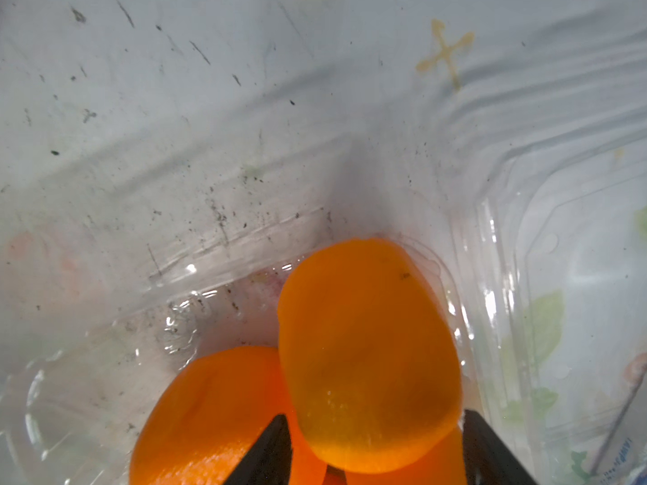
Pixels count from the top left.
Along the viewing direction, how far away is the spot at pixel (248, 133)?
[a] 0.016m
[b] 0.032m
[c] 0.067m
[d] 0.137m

[d]

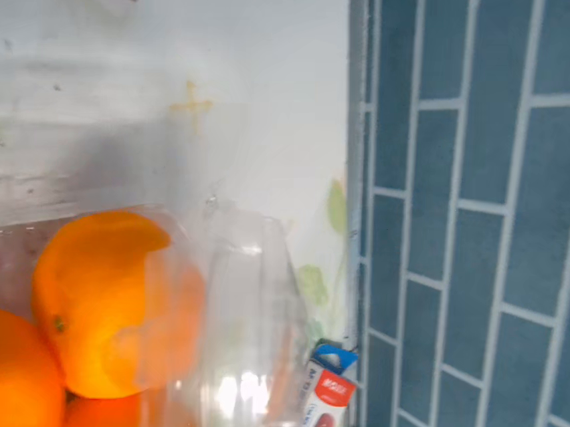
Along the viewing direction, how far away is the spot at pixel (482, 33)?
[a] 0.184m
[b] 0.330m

[b]

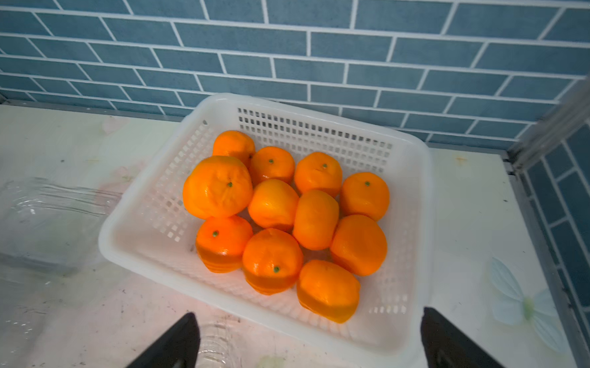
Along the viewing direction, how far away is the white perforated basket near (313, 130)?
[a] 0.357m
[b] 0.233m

[a]

